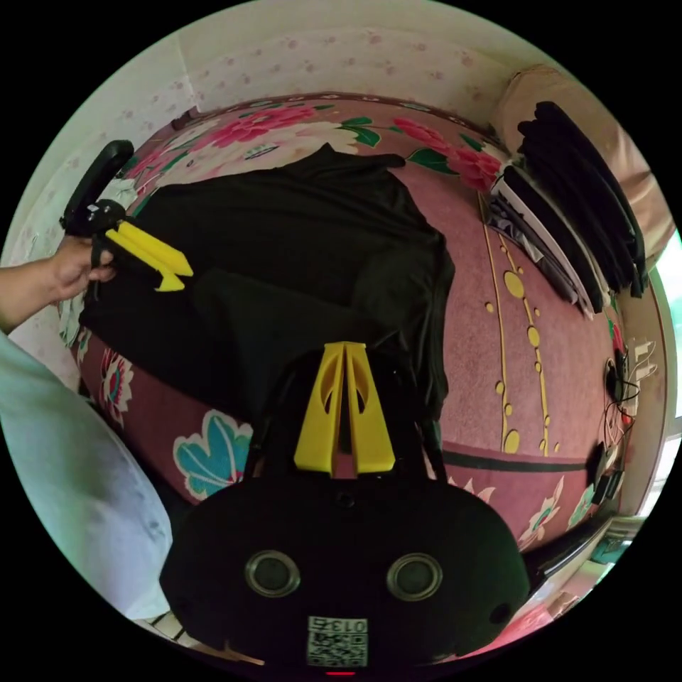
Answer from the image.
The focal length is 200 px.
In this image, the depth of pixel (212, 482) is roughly 21.6 centimeters.
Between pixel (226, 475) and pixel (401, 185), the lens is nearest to pixel (226, 475).
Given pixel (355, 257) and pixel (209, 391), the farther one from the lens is pixel (355, 257).
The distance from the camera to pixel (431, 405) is 23.7 centimeters.
